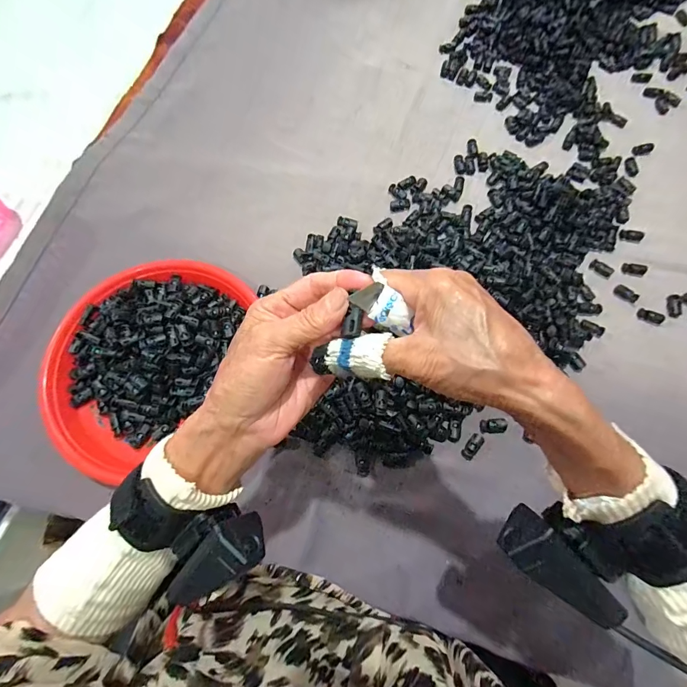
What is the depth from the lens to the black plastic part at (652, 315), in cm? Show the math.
Edge pixels: (636, 312), (664, 320)
Actual size across the view ≈ 3.6 cm
Apparent size = √((664 − 636)² + (320 − 312)²) = 29 px
Focal length ≈ 380 px
Depth = focal length × actual size ÷ apparent size = 380 × 3.6 ÷ 29 = 47.2 cm
